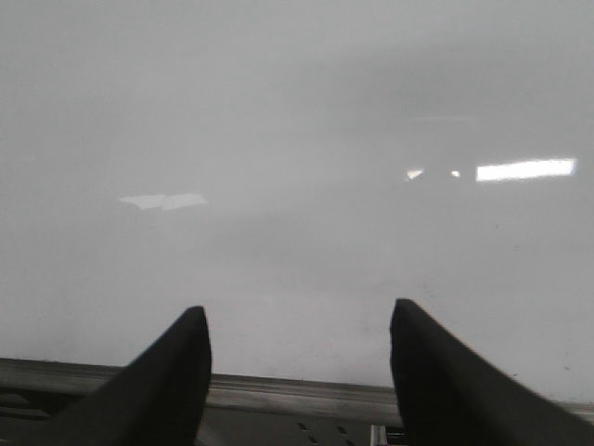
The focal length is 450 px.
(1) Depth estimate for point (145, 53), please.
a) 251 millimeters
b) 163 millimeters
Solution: a
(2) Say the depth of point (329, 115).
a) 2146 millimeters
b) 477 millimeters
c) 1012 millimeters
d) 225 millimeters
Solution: d
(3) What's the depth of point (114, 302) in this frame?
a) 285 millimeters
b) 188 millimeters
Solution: a
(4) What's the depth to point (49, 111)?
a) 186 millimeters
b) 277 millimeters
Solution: b
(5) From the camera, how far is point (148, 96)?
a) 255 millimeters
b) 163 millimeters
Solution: a
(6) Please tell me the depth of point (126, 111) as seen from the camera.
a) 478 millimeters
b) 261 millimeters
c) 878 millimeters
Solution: b
